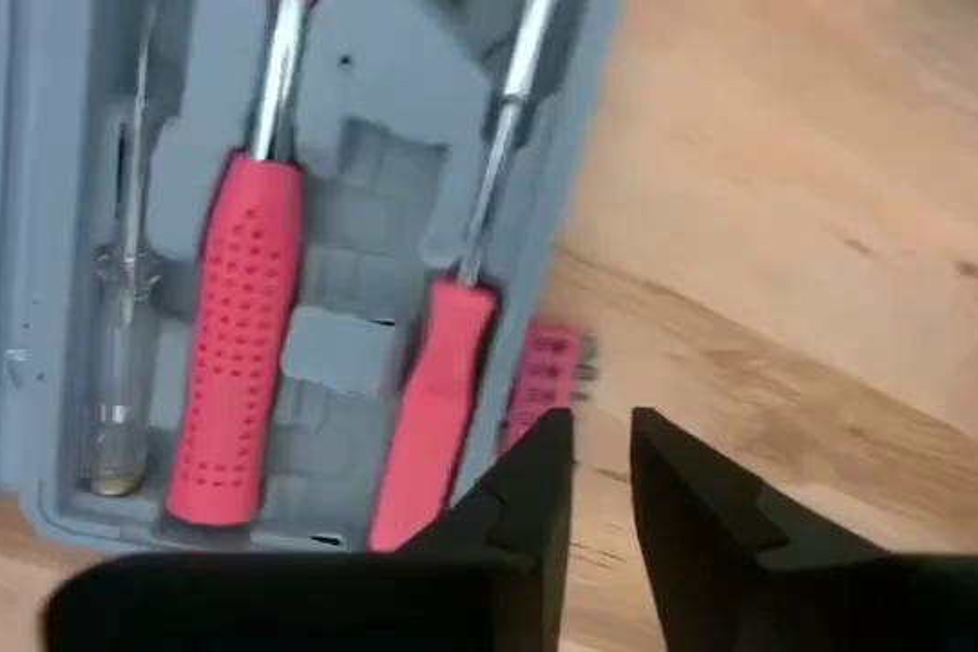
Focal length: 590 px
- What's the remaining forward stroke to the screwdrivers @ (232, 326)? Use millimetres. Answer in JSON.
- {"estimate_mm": 48}
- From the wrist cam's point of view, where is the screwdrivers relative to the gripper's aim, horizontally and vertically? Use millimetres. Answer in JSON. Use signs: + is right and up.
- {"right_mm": -92, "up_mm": 2}
